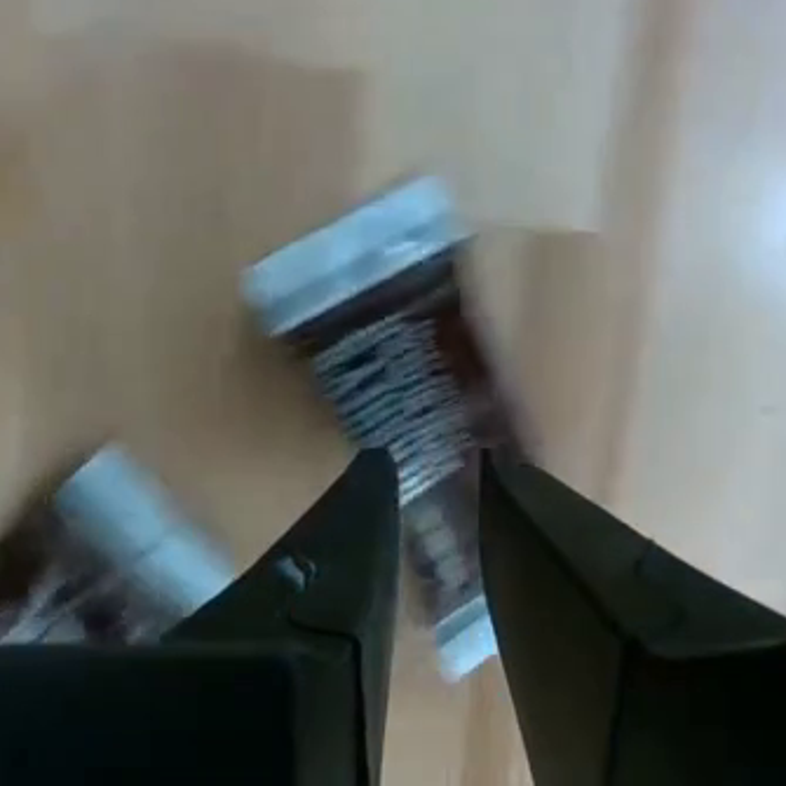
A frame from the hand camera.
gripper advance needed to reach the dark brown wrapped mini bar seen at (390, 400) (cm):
1.3
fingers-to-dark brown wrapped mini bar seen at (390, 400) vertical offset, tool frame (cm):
up by 0.7
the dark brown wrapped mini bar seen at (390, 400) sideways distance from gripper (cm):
left by 0.9
